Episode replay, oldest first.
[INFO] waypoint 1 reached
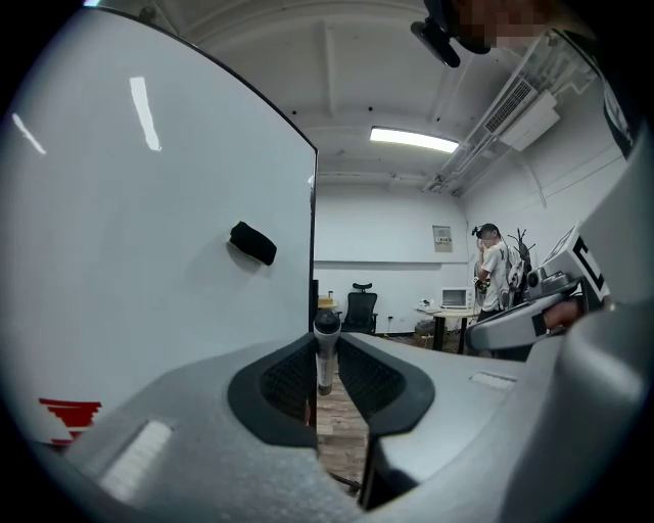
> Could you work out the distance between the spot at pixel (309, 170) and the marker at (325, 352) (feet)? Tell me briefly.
Just about 2.1 feet.
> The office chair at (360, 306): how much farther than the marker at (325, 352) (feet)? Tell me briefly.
Looks like 8.1 feet.
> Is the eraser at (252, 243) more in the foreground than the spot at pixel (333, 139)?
Yes.
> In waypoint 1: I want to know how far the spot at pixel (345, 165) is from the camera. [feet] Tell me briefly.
9.1 feet from the camera.
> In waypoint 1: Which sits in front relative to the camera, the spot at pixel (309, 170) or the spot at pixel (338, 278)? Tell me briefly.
The spot at pixel (309, 170).
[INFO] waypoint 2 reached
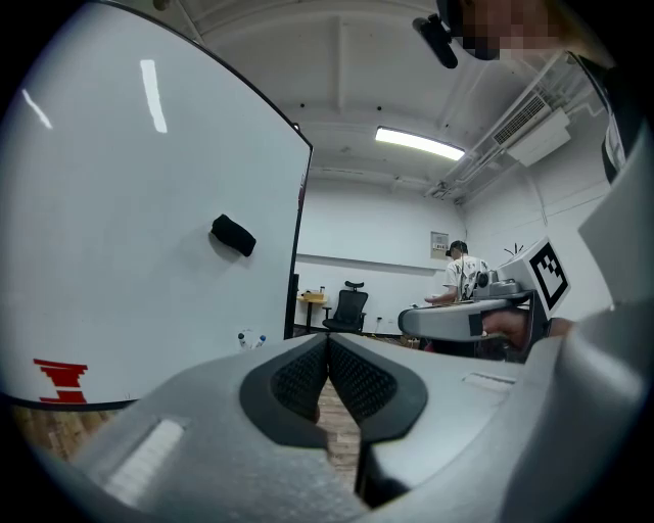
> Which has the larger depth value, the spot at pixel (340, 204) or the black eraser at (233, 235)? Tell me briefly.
My answer is the spot at pixel (340, 204).
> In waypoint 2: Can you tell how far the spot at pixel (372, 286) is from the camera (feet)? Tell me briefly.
Roughly 9.4 feet.
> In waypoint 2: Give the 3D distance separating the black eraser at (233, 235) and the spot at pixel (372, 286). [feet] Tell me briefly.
~9.3 feet
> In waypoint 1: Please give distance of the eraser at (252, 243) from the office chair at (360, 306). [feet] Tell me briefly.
Roughly 8.3 feet in a straight line.
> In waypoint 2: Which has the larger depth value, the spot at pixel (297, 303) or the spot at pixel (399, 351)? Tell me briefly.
The spot at pixel (297, 303) sits farther back.
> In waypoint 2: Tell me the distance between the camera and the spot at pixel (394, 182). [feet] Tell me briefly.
Approximately 9.0 feet.
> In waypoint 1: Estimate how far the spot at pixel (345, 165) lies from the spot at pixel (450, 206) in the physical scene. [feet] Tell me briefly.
Roughly 8.2 feet in a straight line.
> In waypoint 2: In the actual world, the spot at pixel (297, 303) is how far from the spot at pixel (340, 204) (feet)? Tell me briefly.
Somewhere around 7.0 feet.
